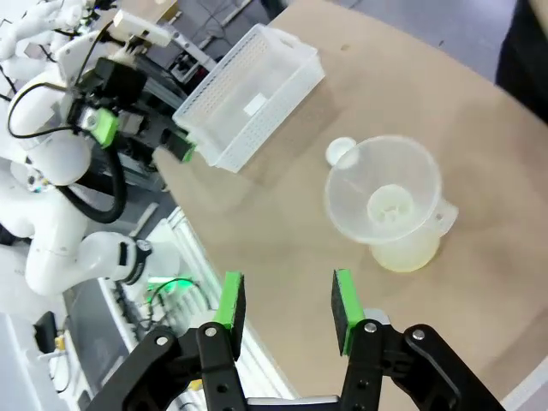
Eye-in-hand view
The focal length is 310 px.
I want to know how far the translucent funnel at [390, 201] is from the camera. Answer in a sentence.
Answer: The photo places the translucent funnel at [390, 201] at a depth of 11.6 inches.
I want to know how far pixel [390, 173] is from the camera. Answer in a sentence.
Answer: The photo places pixel [390, 173] at a depth of 11.2 inches.
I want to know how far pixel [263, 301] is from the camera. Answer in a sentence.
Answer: The photo places pixel [263, 301] at a depth of 20.3 inches.
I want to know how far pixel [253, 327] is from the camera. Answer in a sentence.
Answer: The photo places pixel [253, 327] at a depth of 20.1 inches.
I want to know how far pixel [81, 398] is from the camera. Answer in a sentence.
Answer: The photo places pixel [81, 398] at a depth of 32.4 inches.
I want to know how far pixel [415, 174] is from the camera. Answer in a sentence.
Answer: The photo places pixel [415, 174] at a depth of 10.2 inches.
